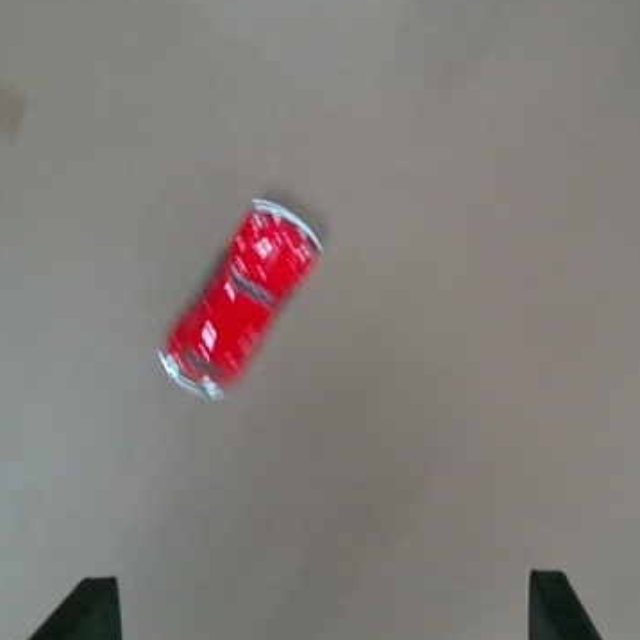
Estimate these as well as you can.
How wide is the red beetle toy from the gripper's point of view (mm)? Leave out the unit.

41

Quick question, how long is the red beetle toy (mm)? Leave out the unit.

122

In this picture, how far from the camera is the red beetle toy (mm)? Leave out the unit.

387

